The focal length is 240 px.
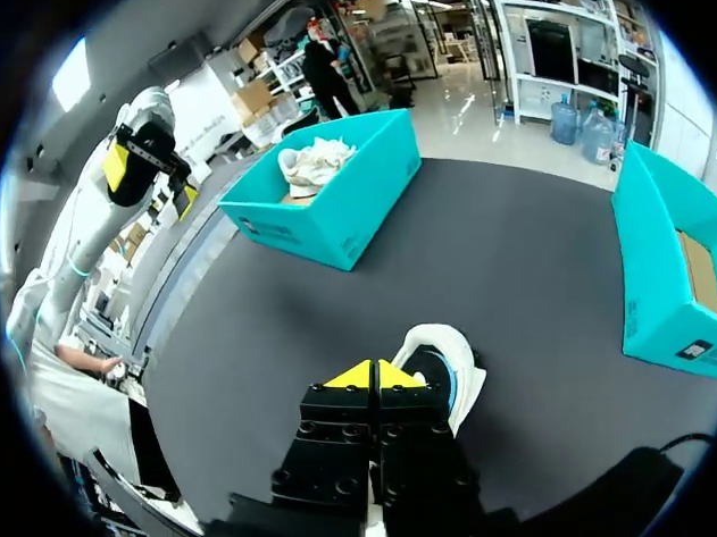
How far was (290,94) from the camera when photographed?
2.17 metres

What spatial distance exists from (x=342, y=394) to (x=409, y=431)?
2.9cm

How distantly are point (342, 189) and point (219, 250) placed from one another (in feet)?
1.76

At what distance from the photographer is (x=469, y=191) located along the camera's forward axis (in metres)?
0.38

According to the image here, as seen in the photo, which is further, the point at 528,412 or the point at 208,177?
the point at 208,177

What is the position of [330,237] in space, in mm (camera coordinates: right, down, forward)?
(-39, -42, 326)

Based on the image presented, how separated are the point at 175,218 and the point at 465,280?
1.91m

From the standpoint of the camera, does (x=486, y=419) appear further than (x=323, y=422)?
Yes

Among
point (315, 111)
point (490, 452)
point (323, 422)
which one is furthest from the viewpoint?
point (315, 111)

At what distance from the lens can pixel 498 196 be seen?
13.75 inches

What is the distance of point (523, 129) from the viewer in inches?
64.77

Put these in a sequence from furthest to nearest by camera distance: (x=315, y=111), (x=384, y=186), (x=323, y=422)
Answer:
(x=315, y=111) > (x=384, y=186) > (x=323, y=422)

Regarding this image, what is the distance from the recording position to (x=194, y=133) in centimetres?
276.1

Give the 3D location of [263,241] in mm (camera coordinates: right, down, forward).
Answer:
(-222, -64, 522)

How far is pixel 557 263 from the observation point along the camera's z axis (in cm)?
24.4

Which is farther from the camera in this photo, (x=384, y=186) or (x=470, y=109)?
(x=470, y=109)

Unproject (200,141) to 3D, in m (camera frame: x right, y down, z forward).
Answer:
(-2.731, -2.159, 2.983)

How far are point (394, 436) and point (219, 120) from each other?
14.958 feet

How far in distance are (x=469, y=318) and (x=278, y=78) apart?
4221 mm

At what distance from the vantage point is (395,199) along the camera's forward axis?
433mm

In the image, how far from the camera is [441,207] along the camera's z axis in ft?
1.27

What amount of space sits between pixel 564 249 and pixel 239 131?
14.808 ft

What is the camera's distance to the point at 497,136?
1705 millimetres
